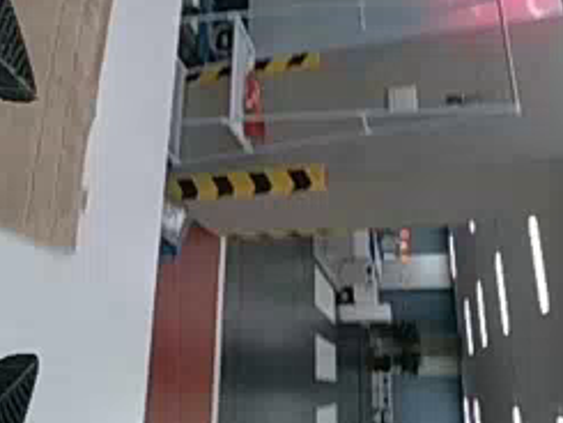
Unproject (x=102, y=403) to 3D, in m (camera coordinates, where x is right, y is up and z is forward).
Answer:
(-0.183, -0.196, 0.489)

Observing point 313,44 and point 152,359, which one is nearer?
point 152,359

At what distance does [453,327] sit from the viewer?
13.673m

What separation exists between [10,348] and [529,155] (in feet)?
6.997

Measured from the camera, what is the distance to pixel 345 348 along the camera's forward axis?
933.7 cm

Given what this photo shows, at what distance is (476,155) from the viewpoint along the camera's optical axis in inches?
84.95

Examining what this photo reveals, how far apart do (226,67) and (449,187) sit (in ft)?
4.137

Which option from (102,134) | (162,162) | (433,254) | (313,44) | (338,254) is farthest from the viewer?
(433,254)

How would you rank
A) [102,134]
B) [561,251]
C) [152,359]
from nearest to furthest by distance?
[102,134], [152,359], [561,251]

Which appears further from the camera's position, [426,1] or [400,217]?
[400,217]

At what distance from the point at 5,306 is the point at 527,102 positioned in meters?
2.248

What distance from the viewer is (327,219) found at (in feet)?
9.133

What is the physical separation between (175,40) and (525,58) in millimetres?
1971

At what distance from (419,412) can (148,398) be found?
12.588 m

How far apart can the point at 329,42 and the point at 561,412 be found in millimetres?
4990

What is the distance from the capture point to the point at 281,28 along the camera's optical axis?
2.600 metres

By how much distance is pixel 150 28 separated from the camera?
0.663 metres

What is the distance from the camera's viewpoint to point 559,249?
17.599ft

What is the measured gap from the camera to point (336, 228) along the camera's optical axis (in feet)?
9.633

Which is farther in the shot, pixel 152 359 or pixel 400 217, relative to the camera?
pixel 400 217

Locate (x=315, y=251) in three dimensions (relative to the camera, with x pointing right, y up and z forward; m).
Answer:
(0.455, -0.557, 6.955)

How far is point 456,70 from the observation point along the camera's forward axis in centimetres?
231.4

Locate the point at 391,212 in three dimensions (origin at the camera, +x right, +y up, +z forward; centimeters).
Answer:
(56.8, -0.8, 267.6)
